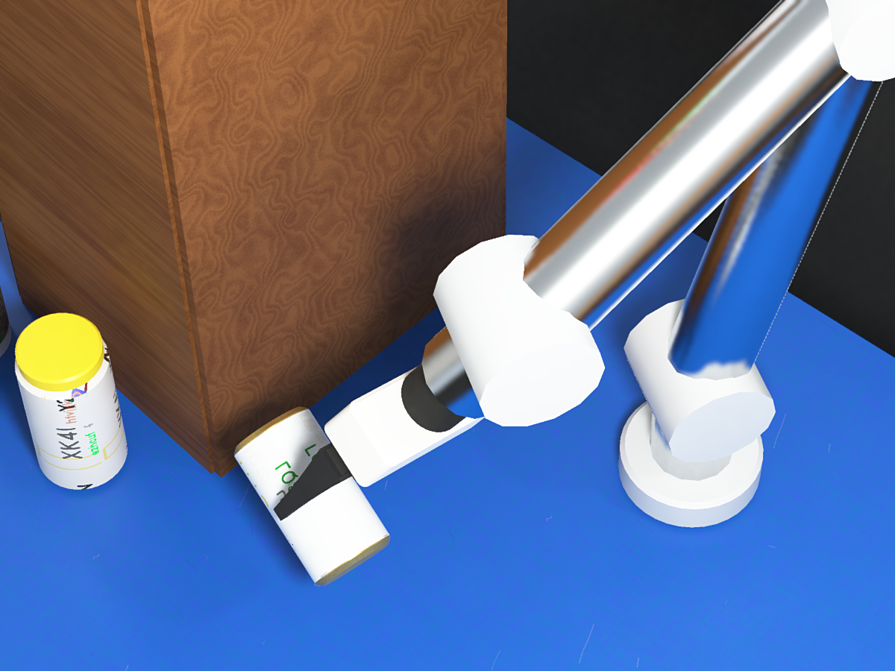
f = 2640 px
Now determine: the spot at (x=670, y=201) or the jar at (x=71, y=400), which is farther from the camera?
The jar at (x=71, y=400), I'd say.

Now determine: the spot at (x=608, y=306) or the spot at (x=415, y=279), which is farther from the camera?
The spot at (x=415, y=279), I'd say.

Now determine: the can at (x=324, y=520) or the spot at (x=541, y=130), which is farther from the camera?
The spot at (x=541, y=130), I'd say.

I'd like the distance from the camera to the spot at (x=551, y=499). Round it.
It's about 2.1 meters away.

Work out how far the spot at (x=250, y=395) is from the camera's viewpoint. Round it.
2.1 meters or so.

